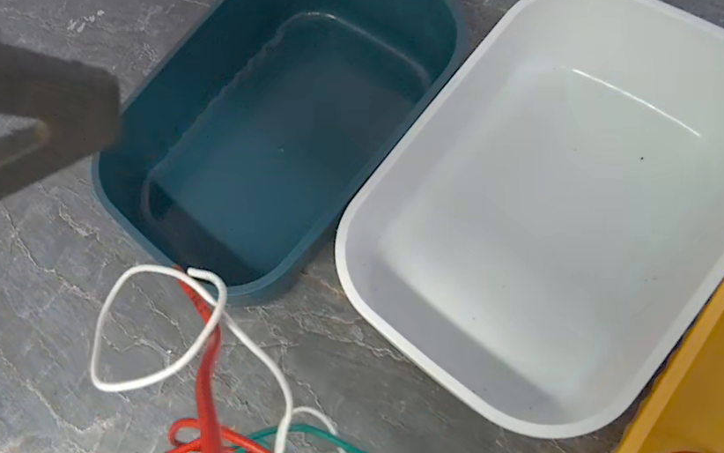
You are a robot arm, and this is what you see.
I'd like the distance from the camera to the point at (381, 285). About 399 millimetres.
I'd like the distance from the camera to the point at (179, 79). About 417 millimetres.
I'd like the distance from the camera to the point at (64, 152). About 118 millimetres.
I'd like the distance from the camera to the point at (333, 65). About 466 millimetres.
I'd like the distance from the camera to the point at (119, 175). About 396 millimetres.
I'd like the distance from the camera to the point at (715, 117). About 419 millimetres.
